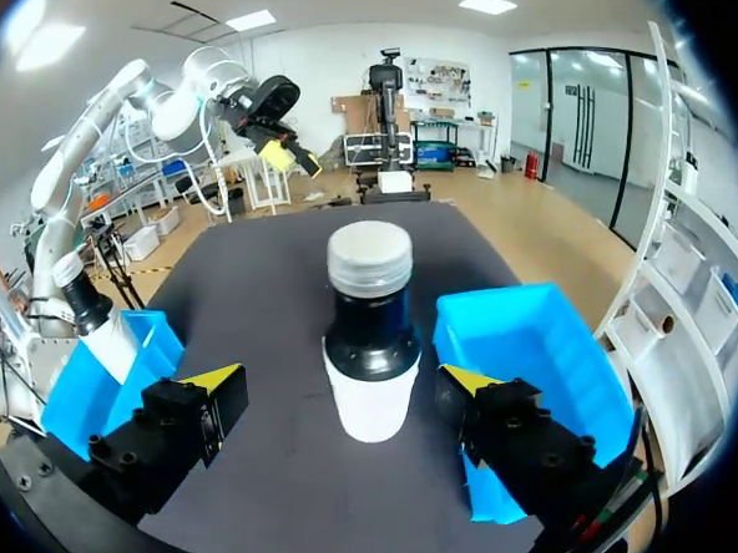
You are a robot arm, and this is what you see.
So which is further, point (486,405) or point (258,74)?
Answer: point (258,74)
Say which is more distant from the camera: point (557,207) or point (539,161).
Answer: point (539,161)
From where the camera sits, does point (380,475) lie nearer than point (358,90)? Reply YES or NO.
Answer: YES
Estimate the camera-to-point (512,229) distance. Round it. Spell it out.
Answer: two hundred nineteen centimetres
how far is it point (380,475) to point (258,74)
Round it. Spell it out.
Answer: four hundred ninety centimetres
